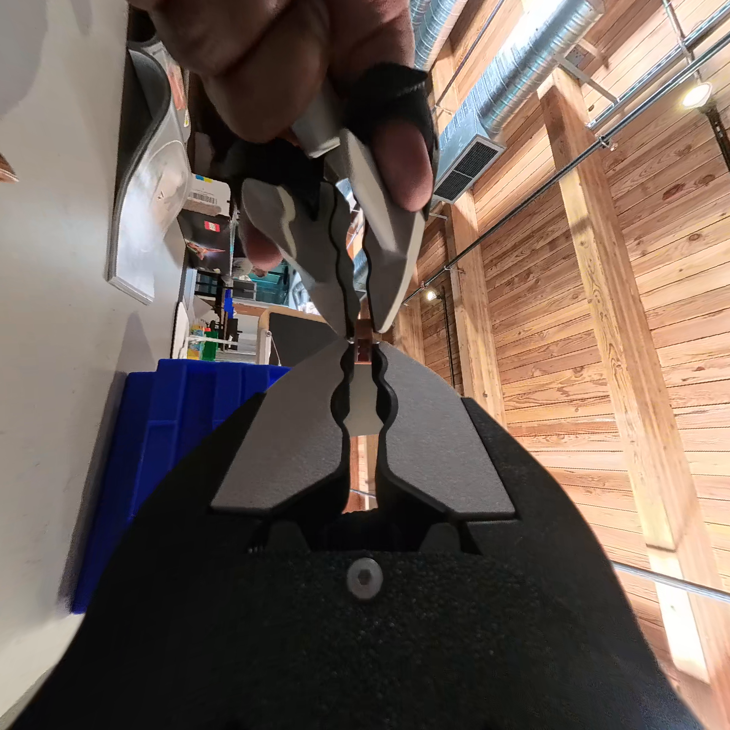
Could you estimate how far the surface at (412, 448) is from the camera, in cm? approximately 7.8cm
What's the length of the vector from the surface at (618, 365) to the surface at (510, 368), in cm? approximately 117.0cm
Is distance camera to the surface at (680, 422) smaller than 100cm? no
